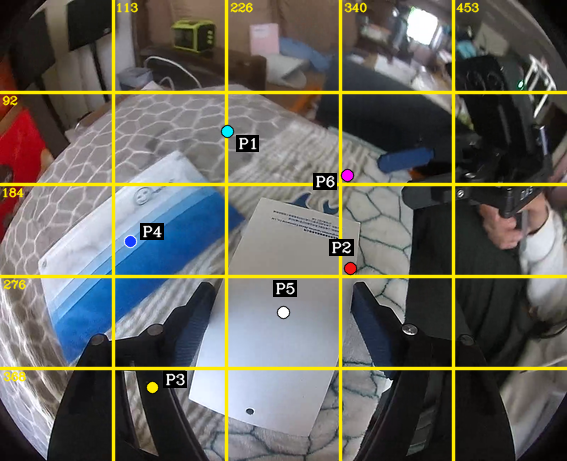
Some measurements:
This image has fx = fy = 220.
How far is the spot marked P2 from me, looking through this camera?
From the lens, the spot marked P2 is about 4.8 inches away.
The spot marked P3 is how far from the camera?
The photo places the spot marked P3 at a depth of 1.6 inches.
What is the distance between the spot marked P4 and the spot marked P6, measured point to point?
Taking depth into account, the spot marked P4 and the spot marked P6 are 7.3 inches apart.
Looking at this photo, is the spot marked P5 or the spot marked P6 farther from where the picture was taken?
Checking the spot marked P5 against the spot marked P6, the farther from the camera turns out to be the spot marked P6.
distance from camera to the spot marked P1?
In this image, the depth of the spot marked P1 is roughly 7.8 inches.
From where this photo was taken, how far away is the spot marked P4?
The estimated depth of the spot marked P4 from the camera is 5.1 inches.
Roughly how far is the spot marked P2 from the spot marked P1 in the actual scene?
The distance separating the spot marked P2 and the spot marked P1 is roughly 6.8 inches.
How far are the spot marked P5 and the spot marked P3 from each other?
The distance from the spot marked P5 to the spot marked P3 is 3.0 inches.
